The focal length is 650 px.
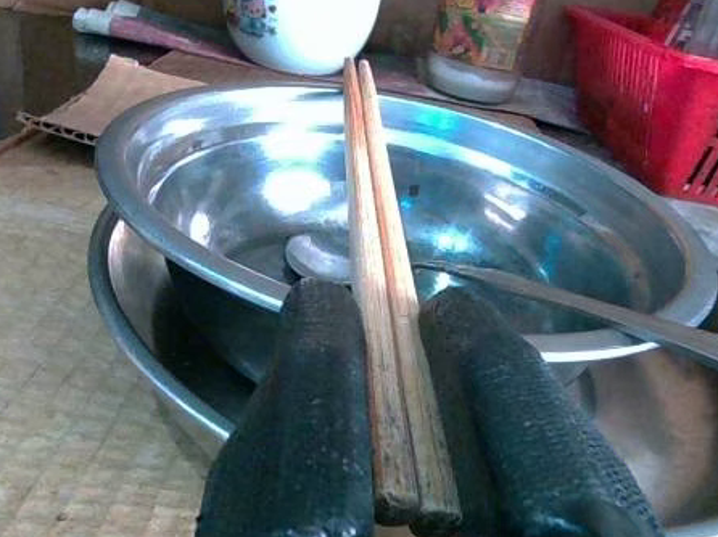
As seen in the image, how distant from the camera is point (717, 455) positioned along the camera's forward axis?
0.148 m

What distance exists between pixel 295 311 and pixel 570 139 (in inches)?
16.60

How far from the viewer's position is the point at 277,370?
0.073 m

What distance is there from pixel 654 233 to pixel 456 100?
12.80 inches

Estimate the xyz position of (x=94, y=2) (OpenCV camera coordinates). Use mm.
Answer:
(-228, -229, 550)

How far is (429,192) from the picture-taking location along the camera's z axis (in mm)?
226

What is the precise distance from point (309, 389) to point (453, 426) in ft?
0.063

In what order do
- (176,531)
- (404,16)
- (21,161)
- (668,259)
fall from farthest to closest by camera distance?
1. (404,16)
2. (21,161)
3. (668,259)
4. (176,531)

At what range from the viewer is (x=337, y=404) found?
0.066 m

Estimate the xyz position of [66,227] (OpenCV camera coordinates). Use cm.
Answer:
(-10.0, -1.4, 22.0)

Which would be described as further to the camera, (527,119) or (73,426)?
(527,119)

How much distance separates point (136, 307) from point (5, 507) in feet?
0.147

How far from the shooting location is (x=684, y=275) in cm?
15.9

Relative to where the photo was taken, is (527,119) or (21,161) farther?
(527,119)

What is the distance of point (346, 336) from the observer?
0.080 m

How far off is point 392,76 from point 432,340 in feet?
1.448

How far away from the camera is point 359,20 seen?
0.459m

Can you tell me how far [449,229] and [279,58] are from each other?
11.22 inches

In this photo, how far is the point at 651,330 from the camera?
5.15 inches

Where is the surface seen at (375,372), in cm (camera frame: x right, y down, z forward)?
(0.2, 1.4, 9.1)

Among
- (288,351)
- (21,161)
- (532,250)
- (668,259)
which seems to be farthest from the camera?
(21,161)

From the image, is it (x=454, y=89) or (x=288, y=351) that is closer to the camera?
(x=288, y=351)

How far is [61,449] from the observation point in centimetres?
13.8
